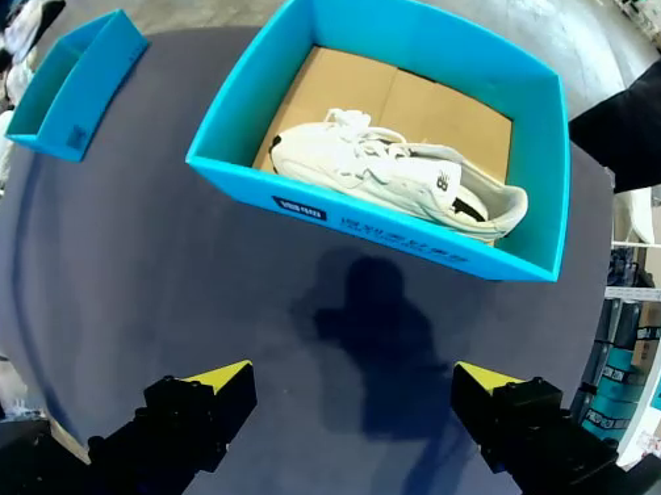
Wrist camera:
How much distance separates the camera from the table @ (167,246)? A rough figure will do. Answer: 35 cm
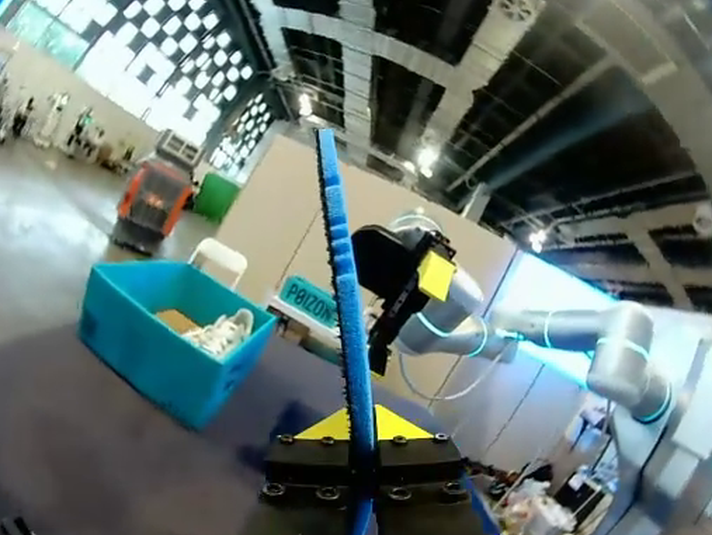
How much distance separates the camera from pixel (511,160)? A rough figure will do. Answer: 575 cm
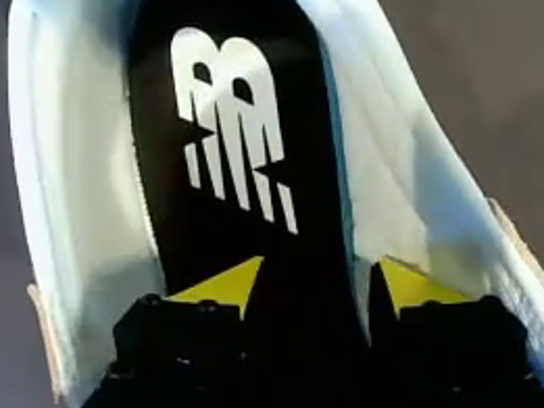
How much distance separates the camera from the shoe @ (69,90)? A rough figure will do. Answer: 9 cm
